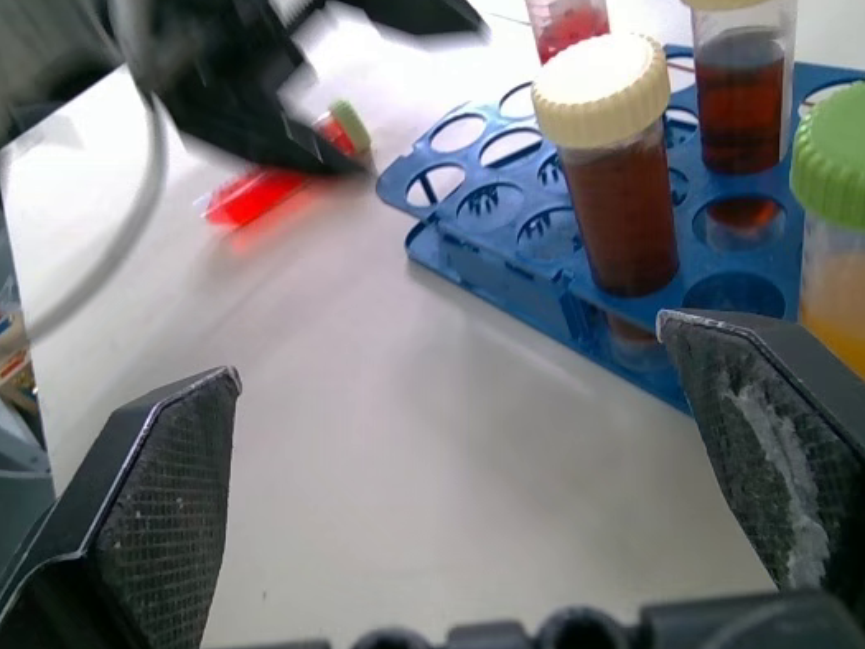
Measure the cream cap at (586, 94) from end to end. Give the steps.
Real size ≈ 3.4 cm
Endpoints: (534, 106), (667, 76)
Apparent size = sqrt((667 - 534)^2 + (106 - 76)^2) = 136 px
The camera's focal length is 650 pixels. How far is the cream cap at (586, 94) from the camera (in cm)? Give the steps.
Distance = focal length * real size / apparent size = 650 * 3.4 / 136 = 16.2 cm
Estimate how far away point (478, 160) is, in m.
0.273
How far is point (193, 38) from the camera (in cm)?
24.5
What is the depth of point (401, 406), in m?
0.280
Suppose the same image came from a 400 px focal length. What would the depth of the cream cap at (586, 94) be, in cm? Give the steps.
Distance = focal length * real size / apparent size = 400 * 3.4 / 136 = 10.0 cm
